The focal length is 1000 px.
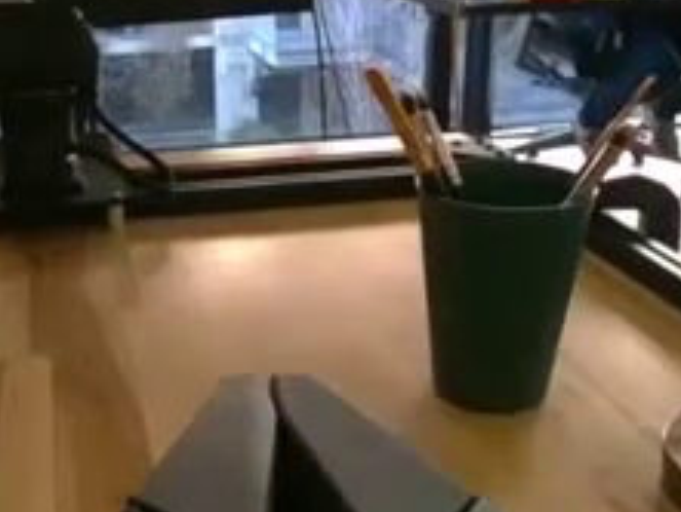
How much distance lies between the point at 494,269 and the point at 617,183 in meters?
0.294

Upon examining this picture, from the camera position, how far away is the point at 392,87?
0.454 meters

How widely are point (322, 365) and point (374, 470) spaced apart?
461mm

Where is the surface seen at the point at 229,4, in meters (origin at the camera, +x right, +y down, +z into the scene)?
(-0.132, -0.295, 1.160)

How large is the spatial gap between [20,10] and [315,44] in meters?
2.990

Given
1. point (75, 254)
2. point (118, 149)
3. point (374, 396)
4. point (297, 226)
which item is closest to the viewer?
point (374, 396)

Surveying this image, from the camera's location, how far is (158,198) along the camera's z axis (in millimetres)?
757

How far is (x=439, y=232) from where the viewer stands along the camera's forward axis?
1.537ft

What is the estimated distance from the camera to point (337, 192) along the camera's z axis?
2.615 ft

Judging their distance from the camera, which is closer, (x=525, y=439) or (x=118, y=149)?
(x=525, y=439)

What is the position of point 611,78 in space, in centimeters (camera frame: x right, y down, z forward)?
(87.2, -58.3, 342.6)

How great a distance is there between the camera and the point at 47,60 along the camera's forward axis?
684 mm

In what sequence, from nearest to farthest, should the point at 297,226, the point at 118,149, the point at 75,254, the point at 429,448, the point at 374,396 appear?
1. the point at 429,448
2. the point at 374,396
3. the point at 75,254
4. the point at 297,226
5. the point at 118,149

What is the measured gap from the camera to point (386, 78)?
0.454m

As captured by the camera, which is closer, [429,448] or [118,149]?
[429,448]

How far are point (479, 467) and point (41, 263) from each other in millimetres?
348

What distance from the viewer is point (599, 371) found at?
0.543m

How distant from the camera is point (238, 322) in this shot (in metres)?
0.586

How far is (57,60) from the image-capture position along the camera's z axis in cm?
68.6

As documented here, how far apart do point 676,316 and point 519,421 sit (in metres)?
0.166

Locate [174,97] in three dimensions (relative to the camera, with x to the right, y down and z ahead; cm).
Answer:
(-60.3, -57.2, 354.2)

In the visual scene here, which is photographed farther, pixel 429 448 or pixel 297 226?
pixel 297 226

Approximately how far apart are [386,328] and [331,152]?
0.316 metres
